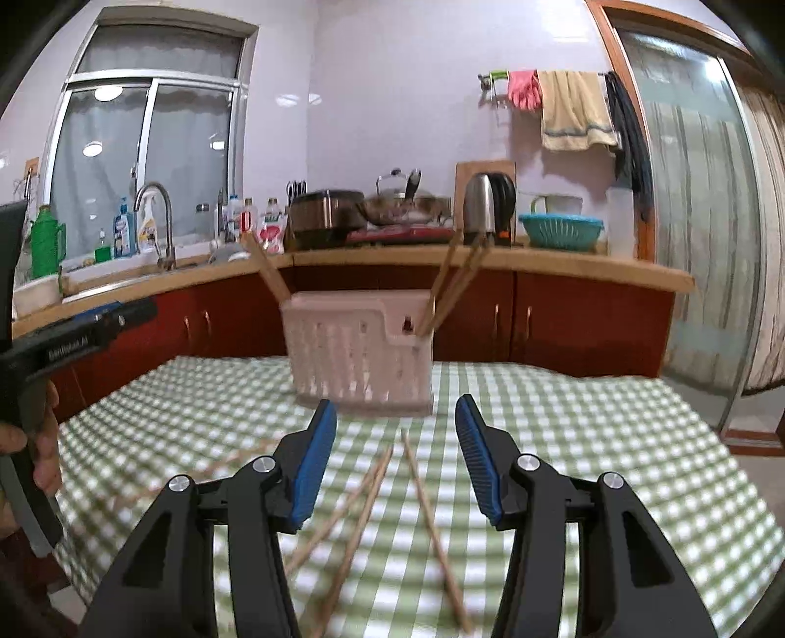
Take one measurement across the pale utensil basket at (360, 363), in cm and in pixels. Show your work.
Actual size ≈ 15.1 cm
Edges: (356, 291), (358, 410)
Size in pixels = √((358 - 356)² + (410 - 291)²) = 119 px
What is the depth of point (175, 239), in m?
1.134
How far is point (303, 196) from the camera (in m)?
1.008
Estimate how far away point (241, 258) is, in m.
0.915
